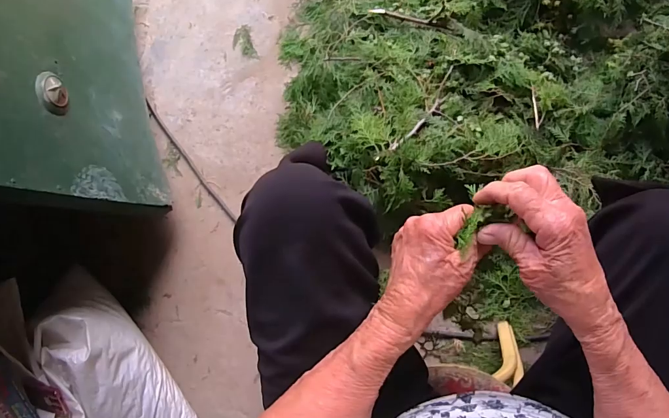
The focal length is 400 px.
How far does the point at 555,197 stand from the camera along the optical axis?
0.26 metres

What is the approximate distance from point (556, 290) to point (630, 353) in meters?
0.09

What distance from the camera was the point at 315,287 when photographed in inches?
12.63

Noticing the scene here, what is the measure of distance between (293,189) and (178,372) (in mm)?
734

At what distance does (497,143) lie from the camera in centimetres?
61.3

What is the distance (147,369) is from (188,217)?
1.135 feet

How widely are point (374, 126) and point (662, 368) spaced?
52.7 centimetres

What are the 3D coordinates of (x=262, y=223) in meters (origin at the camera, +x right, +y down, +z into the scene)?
(-0.060, 0.011, 0.327)

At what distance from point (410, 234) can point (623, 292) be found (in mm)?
200

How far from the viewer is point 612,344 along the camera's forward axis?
231 mm

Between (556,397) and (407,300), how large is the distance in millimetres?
194

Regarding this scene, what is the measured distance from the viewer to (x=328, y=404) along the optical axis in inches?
11.28

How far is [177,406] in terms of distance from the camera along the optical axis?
0.77m

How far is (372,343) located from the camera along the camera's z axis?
29.7cm

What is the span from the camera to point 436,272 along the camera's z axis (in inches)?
11.50

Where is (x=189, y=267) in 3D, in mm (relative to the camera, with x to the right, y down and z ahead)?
(-333, 123, 865)

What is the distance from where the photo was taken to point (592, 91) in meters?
0.64

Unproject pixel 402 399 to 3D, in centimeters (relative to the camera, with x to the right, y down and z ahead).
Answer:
(5.9, 17.5, 33.7)
